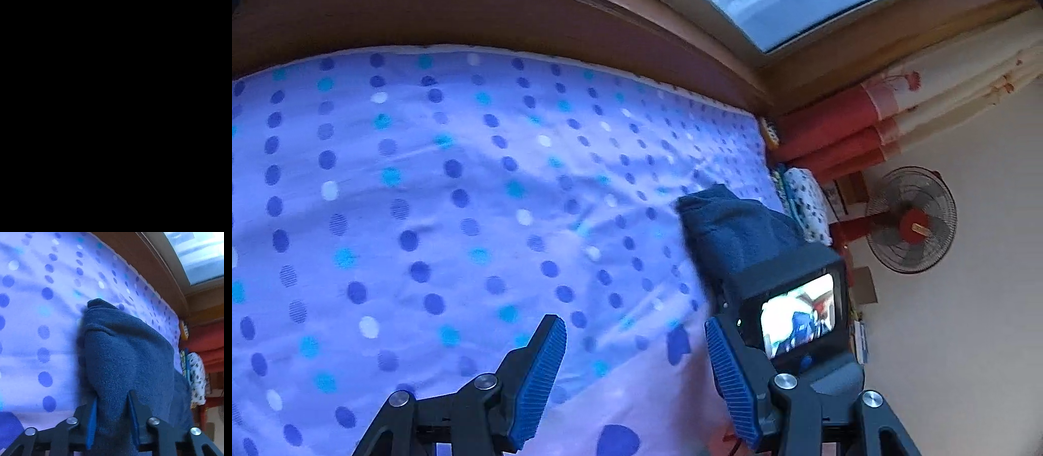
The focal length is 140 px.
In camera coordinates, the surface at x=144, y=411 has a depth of 0.086 m.
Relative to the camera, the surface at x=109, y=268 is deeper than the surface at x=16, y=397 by 0.148 m.
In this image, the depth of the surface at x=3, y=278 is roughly 0.084 m.
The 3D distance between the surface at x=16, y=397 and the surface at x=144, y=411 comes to 0.090 m.
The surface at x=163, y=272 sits 0.321 m from the camera.
